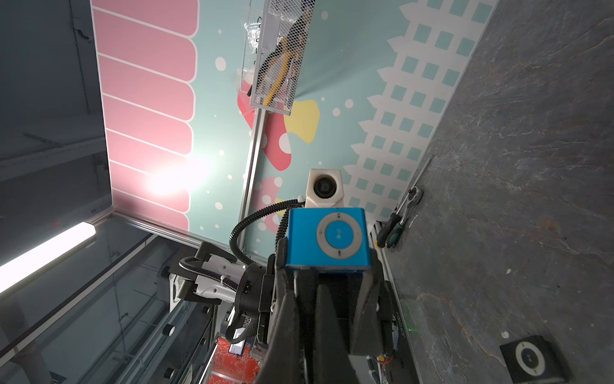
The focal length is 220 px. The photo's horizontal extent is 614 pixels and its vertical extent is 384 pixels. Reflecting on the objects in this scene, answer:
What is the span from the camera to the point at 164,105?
2.094 feet

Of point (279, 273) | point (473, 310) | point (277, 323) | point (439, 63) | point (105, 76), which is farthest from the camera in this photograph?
point (105, 76)

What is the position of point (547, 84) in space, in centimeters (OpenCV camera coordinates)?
(28.6, -10.9, 24.9)

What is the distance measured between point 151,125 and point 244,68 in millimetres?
380

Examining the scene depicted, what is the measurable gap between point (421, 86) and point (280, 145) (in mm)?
382

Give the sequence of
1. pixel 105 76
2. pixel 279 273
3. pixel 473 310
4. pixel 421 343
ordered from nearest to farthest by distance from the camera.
pixel 279 273, pixel 473 310, pixel 421 343, pixel 105 76

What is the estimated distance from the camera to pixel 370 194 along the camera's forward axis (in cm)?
64.1

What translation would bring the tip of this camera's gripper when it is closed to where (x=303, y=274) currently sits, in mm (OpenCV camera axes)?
(0, -13, 2)

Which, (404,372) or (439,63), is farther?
(439,63)

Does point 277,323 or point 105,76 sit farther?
point 105,76

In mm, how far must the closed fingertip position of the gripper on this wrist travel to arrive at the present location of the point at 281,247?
27

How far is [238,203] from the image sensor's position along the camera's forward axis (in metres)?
0.723

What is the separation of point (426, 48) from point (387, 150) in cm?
23.0

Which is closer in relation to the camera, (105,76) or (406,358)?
(406,358)

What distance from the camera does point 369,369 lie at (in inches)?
17.56

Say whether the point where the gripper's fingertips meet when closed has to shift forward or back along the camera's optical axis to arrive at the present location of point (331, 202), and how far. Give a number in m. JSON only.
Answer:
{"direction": "forward", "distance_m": 0.101}

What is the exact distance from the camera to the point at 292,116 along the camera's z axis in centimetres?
58.8

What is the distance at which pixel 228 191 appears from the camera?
712 mm

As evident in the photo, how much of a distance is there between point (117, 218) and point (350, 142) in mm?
879

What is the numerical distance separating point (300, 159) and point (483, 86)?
0.419 metres

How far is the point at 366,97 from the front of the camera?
1.786ft

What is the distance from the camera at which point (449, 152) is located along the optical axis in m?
0.400

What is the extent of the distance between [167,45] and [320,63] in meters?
0.415

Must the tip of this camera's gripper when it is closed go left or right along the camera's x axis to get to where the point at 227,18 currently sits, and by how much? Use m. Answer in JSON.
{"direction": "left", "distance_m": 0.184}

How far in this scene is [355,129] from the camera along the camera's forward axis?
577 mm

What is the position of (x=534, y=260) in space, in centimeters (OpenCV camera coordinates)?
(23.0, 6.9, 21.2)

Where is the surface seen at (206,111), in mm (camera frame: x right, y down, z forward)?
(-277, -202, 623)
